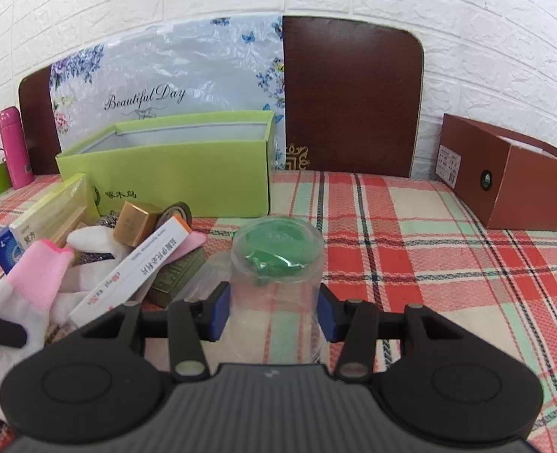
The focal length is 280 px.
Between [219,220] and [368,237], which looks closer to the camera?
[368,237]

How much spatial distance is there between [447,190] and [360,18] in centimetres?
29.4

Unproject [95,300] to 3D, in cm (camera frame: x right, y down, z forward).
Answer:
(-10.3, 4.3, 13.0)

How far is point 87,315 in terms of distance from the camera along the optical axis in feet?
0.401

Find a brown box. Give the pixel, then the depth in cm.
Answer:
(506, 180), 23.9 cm

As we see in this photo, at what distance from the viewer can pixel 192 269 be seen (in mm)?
227

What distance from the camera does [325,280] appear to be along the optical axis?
0.233m

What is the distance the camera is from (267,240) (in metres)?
0.140

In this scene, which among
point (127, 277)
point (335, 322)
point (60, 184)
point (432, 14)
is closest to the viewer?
point (335, 322)

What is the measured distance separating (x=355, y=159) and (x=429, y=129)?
0.149 metres

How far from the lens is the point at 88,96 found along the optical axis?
0.395 m

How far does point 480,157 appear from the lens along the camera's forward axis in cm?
28.4

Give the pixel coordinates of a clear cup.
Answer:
[277, 278]

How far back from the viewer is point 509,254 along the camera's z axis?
0.789ft

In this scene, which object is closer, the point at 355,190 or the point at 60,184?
the point at 60,184

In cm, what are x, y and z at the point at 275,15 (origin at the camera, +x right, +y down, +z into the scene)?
(-0.2, -30.8, 32.3)

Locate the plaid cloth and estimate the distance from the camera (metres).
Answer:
(401, 217), 0.307 metres

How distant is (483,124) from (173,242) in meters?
0.509

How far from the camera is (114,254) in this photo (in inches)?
8.10

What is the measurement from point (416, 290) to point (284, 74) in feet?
1.103
